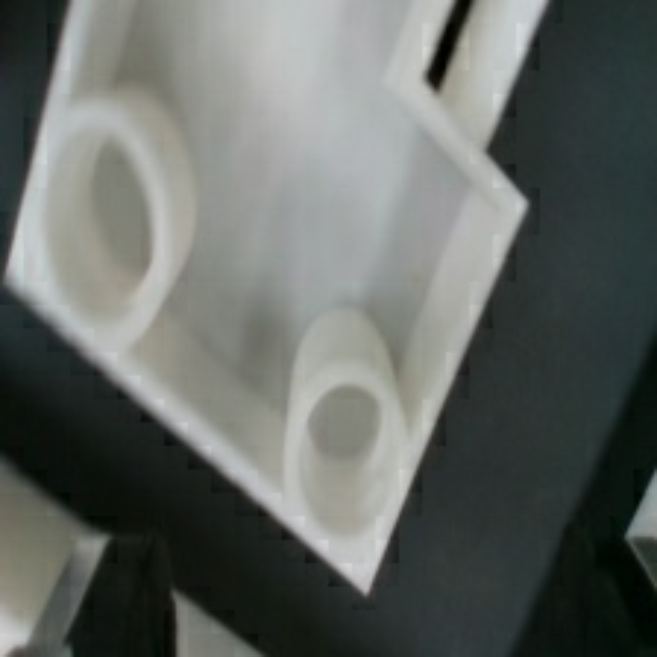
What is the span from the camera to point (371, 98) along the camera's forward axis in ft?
0.431

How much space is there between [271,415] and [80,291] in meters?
0.055

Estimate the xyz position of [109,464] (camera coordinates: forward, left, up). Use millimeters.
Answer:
(150, 72, -26)

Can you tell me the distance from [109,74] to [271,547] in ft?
0.313

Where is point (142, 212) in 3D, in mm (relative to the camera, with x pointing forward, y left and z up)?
(136, 56, 18)

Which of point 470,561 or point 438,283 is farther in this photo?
point 470,561

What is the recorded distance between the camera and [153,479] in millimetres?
152

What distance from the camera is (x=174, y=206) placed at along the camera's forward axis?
11.4cm

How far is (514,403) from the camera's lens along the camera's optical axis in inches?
5.99

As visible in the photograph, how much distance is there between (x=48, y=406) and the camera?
146 millimetres

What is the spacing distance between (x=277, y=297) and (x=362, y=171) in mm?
33

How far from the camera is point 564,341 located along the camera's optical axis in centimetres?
14.9

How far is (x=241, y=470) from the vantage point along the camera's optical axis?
120 millimetres

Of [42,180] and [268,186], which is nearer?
[42,180]

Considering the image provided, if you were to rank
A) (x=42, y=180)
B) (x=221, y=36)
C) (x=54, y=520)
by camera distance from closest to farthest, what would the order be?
(x=42, y=180), (x=221, y=36), (x=54, y=520)

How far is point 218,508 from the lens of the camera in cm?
15.5

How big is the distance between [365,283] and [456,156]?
0.040 m

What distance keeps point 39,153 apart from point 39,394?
59 millimetres

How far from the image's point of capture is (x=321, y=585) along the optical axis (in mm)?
162

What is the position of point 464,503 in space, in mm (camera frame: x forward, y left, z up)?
(158, -45, -34)

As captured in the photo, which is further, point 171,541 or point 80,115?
point 171,541

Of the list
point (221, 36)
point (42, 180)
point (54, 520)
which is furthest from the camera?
point (54, 520)

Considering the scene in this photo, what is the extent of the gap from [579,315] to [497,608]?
0.065 metres
